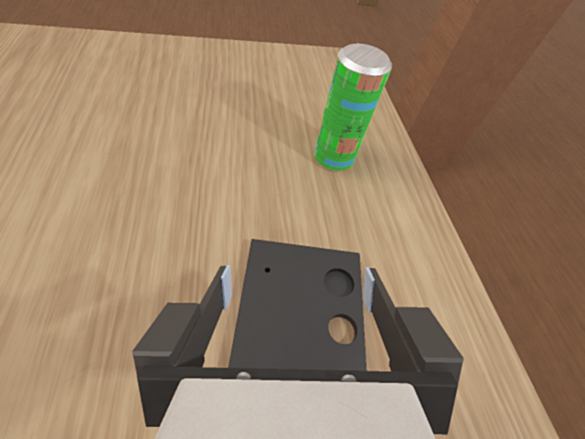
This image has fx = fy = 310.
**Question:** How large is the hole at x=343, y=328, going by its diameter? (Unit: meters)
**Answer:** 0.026 m

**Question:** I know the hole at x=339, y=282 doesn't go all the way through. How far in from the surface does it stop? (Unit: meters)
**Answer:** 0.007 m

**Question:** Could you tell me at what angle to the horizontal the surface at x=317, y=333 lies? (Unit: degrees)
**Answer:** 0 deg

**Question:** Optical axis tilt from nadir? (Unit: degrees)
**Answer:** 36 deg

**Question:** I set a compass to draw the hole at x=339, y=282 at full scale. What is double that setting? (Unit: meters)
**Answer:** 0.029 m

